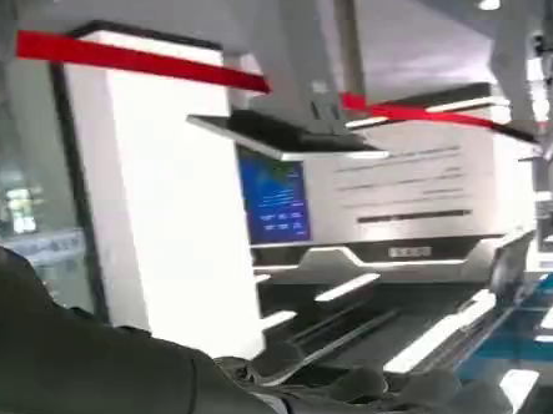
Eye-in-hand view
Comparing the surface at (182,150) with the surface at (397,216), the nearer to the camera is the surface at (182,150).
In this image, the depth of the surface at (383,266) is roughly 25 ft.
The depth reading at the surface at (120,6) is 10 ft.
